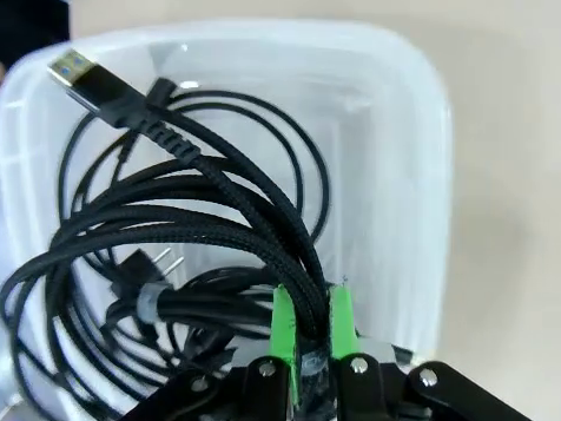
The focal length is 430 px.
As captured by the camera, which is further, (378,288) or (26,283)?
(378,288)

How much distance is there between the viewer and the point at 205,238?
130 millimetres

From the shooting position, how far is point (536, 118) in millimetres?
237

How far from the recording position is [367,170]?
0.258 meters

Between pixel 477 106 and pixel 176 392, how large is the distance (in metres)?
0.236

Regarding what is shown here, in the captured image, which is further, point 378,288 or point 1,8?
point 1,8

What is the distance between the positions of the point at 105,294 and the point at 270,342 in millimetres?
193

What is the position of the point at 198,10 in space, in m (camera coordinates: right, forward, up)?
(-0.055, 0.255, 0.130)

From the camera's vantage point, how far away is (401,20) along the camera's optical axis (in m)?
0.235

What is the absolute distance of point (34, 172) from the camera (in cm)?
20.0

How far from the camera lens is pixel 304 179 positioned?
0.268 m

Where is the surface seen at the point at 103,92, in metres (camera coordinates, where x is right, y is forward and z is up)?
(-0.057, 0.124, 0.037)

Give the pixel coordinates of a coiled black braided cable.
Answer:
[192, 216]

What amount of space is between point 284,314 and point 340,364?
0.099 feet

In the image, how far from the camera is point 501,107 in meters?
0.240

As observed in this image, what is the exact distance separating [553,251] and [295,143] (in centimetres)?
20.0

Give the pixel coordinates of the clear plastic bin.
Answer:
(440, 150)

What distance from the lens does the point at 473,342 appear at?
0.978 ft

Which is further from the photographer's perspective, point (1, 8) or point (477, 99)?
point (1, 8)
